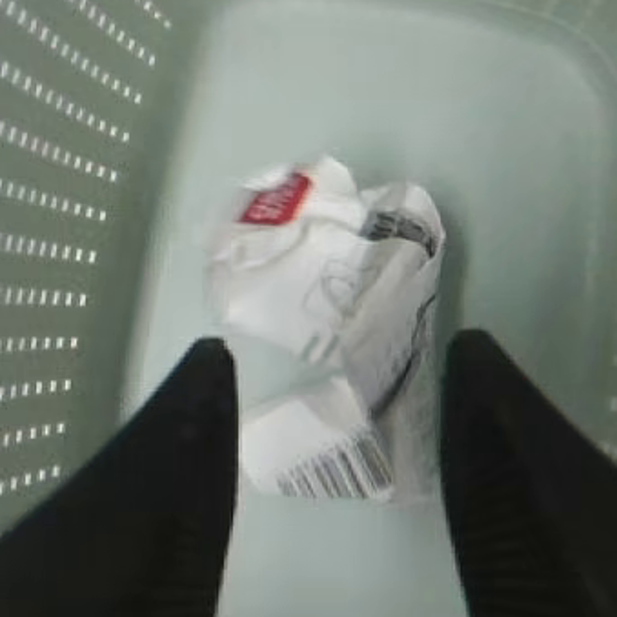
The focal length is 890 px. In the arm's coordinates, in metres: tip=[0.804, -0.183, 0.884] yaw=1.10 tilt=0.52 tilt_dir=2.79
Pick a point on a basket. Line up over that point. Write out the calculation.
Basket: at (576, 22)
Spot straight below the gripper: (359, 363)
Offset right in the picture ≈ 0.054 m
Offset up in the picture ≈ 0.082 m
Picture right, in the arm's axes = (cos(yaw), sin(yaw)) = (cos(1.10), sin(1.10)) = (0.454, 0.891)
Picture up, in the arm's axes = (-sin(yaw), cos(yaw)) = (-0.891, 0.454)
Move = offset right × picture right + offset up × picture up = 0.054 × (0.454, 0.891) + 0.082 × (-0.891, 0.454) = (-0.049, 0.085) m
Goal = tip + move = (0.804, -0.183) + (-0.049, 0.085) = (0.755, -0.098) m
Distance to move = √((-0.049)² + 0.085²) = 0.098 m
Lined up before moving (within 0.02 m)? 0.098 ≥ 0.02, so no
